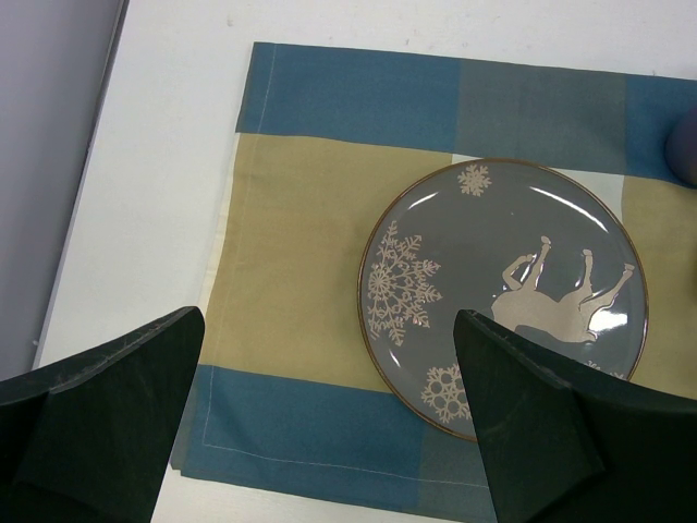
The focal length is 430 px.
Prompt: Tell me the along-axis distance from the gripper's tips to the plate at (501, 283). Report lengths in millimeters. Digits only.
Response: 118

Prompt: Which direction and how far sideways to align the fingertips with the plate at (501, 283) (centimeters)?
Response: 12.6 right

